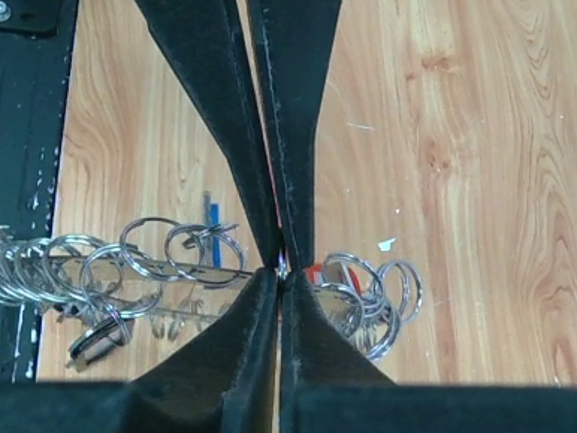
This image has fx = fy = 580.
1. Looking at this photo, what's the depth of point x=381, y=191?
16.9 in.
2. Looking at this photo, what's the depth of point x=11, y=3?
15.9 in.
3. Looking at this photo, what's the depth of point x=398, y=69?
18.3 in.
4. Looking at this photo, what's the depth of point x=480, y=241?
17.1 in.
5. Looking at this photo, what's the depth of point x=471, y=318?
16.3 in.
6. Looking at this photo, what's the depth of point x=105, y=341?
14.1 in.
